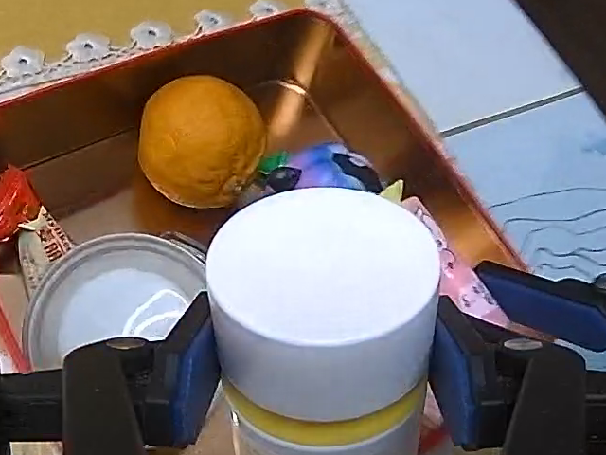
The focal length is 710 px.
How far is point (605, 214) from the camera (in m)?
0.39
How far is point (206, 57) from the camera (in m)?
0.30
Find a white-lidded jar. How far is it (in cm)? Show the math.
Location: (322, 280)
Edge pixels: (218, 348), (430, 348)
Span in pixels = 430 - 218 = 212 px
Actual span: about 3.7 cm
Depth = focal length * actual span / span in pixels = 710 * 3.7 / 212 = 12.4 cm
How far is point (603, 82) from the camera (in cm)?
163.9
